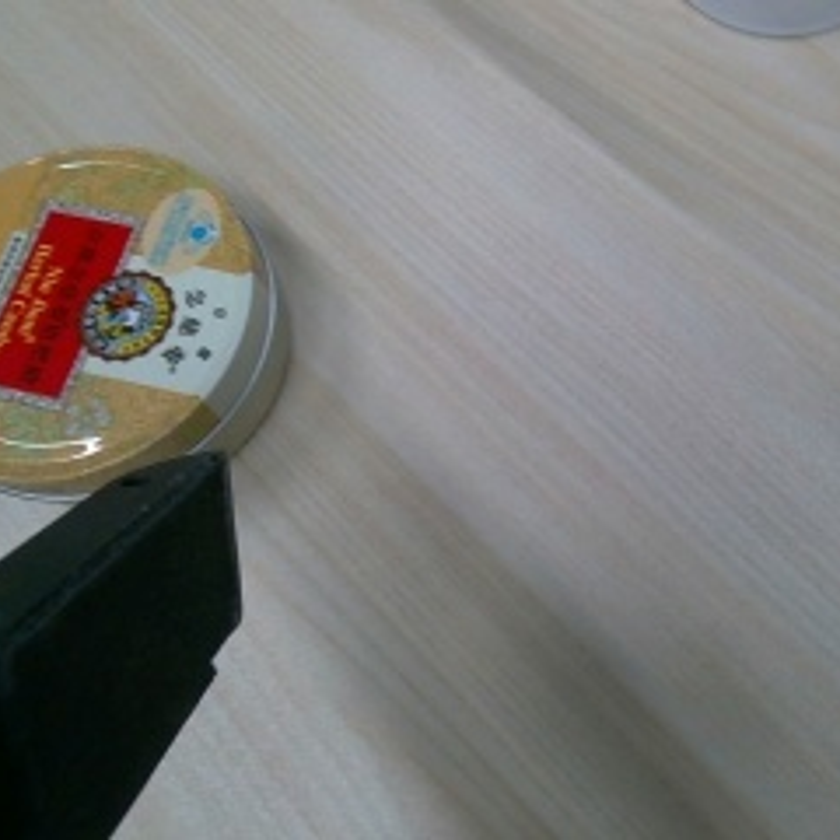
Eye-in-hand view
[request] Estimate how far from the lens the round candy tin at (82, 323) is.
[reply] Roughly 5.5 inches.
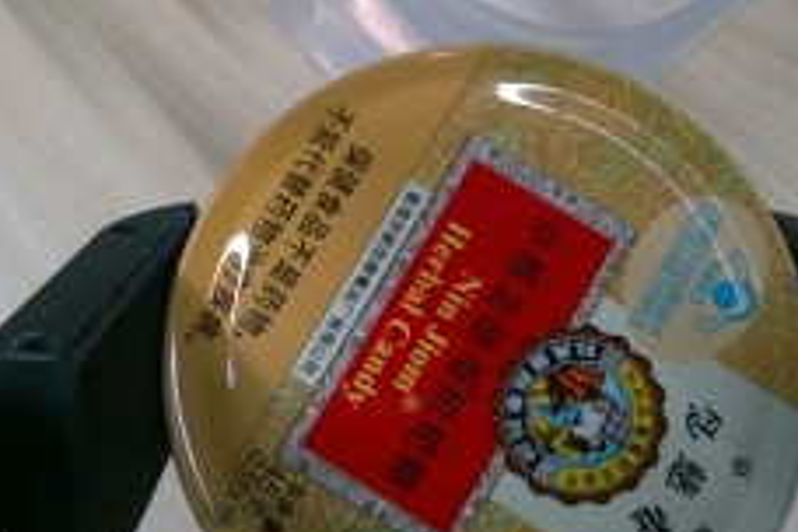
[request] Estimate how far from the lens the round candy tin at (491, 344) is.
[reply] Roughly 3.0 inches.
